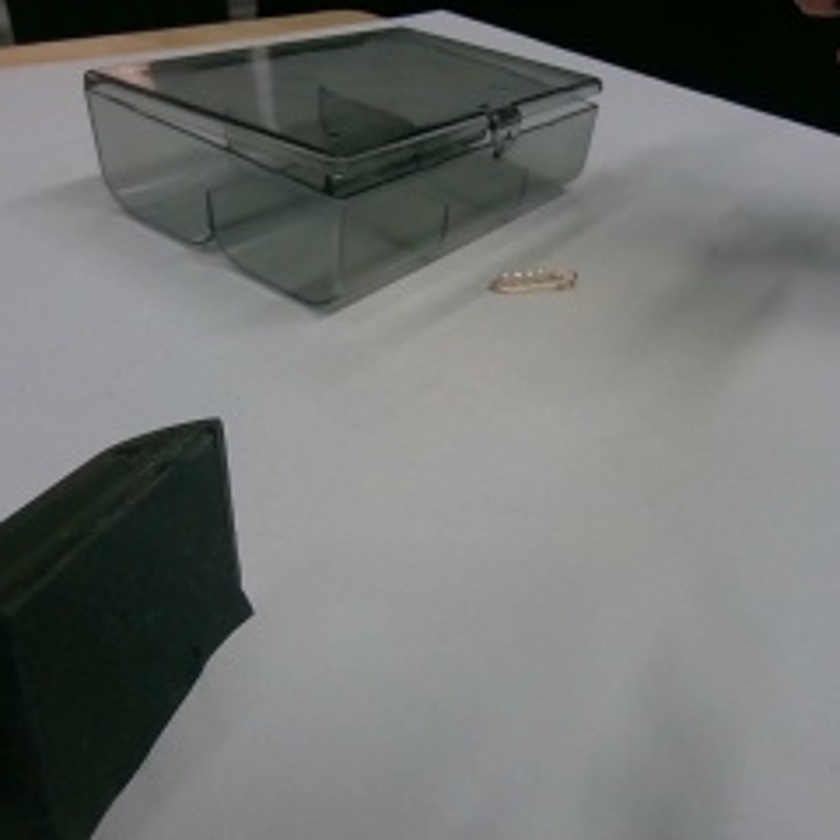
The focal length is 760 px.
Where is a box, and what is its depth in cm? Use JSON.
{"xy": [327, 155], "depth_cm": 23.7}
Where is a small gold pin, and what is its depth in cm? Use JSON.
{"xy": [544, 278], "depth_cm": 31.2}
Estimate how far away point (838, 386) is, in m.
0.285
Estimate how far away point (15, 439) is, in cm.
19.5
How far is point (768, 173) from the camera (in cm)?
47.0
